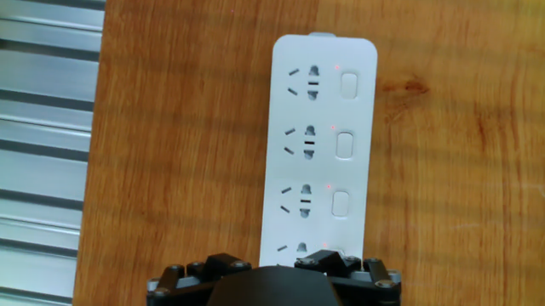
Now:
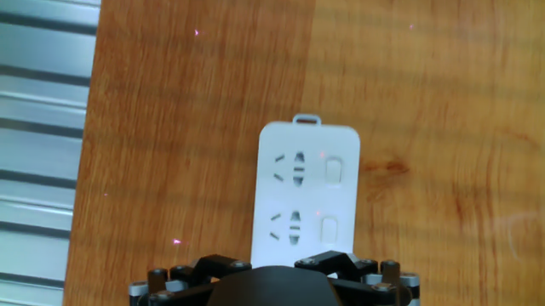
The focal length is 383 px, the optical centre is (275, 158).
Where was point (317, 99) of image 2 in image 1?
[332, 17]
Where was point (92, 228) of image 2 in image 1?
[109, 149]
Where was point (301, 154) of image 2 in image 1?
[315, 67]
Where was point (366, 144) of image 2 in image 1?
[384, 63]
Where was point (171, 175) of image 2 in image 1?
[186, 97]
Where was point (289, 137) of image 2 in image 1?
[304, 50]
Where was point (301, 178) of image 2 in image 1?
[315, 92]
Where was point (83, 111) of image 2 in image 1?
[100, 34]
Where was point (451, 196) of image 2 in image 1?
[473, 117]
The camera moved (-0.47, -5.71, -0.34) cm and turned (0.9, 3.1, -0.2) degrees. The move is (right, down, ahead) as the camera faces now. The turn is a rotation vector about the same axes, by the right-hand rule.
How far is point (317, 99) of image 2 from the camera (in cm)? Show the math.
Match in image 1: (332, 17)
Lens distortion: small
With the camera's turn undone = (332, 17) rotated by (-0.9, -3.1, 0.2) degrees = (311, 25)
Shift in y = 25 - 99 = -74 px
Pixels from centre = 25 - 158 = -133 px
Depth = (focal length * move down - pixels from centre * move ahead) / shift = (383 * (-5.71) - (-133) * (-0.34)) / (-74) = (-2186.93 - 45.22) / (-74) = -2232.15 / (-74) = 30.2 cm
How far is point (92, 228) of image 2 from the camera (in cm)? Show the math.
Match in image 1: (109, 149)
Lens distortion: small
With the camera's turn undone = (109, 149) rotated by (-0.9, -3.1, 0.2) degrees = (84, 154)
Shift in y = 154 - 228 = -74 px
Pixels from centre = 154 - 158 = -4 px
Depth = (focal length * move down - pixels from centre * move ahead) / shift = (383 * (-5.71) - (-4) * (-0.34)) / (-74) = (-2186.93 - 1.36) / (-74) = -2188.29 / (-74) = 29.6 cm
